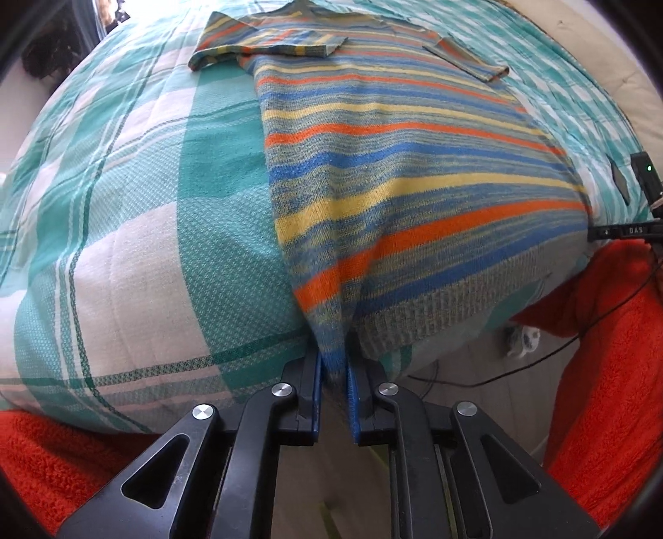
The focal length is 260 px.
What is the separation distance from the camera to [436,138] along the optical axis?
0.14 meters

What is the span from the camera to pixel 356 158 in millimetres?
126

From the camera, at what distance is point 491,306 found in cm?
14.2

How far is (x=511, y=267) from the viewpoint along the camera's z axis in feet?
0.44

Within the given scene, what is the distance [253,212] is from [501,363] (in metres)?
0.82

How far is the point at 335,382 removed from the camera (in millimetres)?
97

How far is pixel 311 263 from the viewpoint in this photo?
0.338 ft

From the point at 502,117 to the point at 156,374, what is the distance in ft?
1.21

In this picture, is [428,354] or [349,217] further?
[428,354]

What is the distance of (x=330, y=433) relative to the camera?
51.6 cm

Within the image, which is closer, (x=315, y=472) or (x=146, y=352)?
(x=146, y=352)

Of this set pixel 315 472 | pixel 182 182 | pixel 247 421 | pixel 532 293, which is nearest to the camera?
pixel 247 421

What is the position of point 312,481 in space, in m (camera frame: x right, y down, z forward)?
(-0.038, 0.494, 0.465)

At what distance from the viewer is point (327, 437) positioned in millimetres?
511

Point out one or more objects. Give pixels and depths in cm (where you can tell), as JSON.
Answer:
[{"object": "striped knit shirt", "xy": [398, 166], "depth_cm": 12.4}, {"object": "orange fleece blanket", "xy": [613, 353]}]

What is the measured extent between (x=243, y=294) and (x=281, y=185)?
0.172 ft

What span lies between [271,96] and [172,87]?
0.468 ft

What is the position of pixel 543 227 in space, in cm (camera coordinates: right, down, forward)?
(16.9, -3.7, 14.5)
